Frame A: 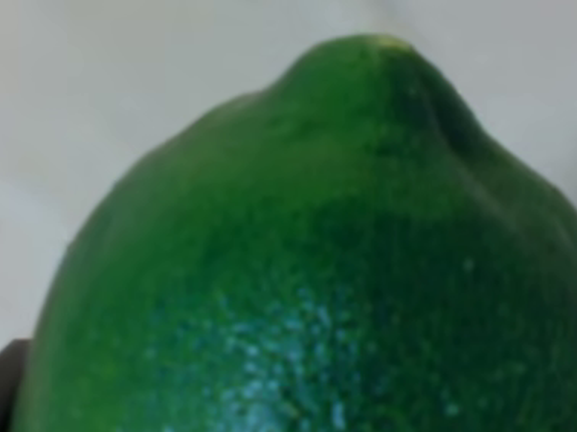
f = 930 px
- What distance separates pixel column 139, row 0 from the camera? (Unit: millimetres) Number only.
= 287
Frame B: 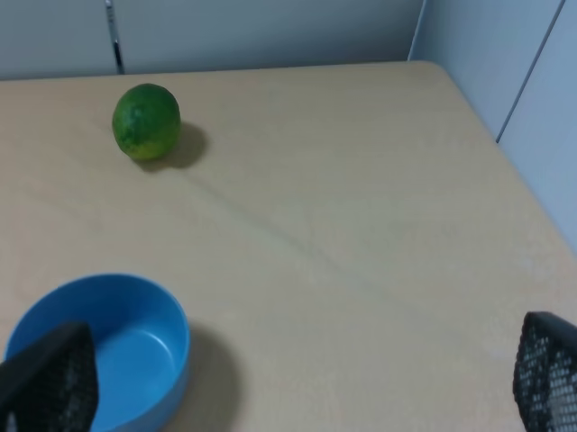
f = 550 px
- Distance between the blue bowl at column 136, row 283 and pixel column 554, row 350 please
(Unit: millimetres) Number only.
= 322
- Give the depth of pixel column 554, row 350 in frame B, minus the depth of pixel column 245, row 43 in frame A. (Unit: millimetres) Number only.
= -179
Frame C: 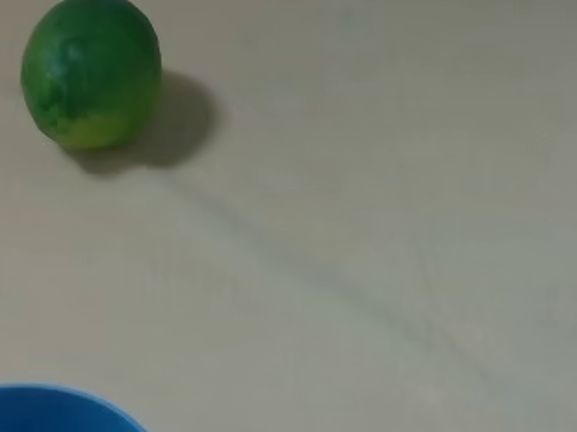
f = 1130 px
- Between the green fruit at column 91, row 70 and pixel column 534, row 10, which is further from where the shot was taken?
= pixel column 534, row 10
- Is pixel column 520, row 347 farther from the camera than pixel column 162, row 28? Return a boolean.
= False
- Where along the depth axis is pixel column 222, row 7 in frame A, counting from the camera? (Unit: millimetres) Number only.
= 287
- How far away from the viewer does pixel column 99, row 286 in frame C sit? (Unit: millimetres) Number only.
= 502
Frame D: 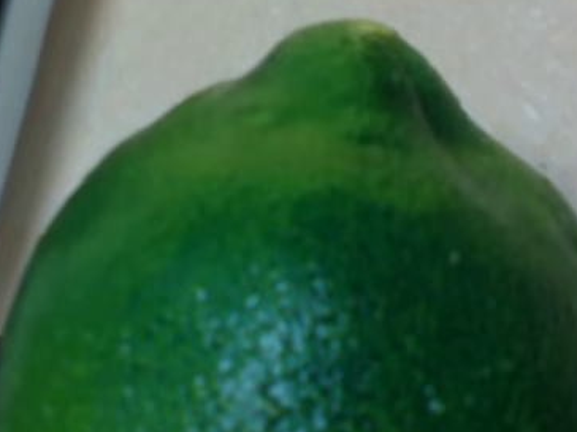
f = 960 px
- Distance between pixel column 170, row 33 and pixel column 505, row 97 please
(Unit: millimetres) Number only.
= 63
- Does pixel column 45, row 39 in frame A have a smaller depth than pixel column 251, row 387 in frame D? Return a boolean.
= False
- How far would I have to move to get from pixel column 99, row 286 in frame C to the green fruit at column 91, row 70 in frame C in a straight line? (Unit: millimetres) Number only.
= 99
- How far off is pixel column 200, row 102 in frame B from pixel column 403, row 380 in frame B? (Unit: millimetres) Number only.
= 377
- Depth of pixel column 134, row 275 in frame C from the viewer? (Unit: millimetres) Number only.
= 507
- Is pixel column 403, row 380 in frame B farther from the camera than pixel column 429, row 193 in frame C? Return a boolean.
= False
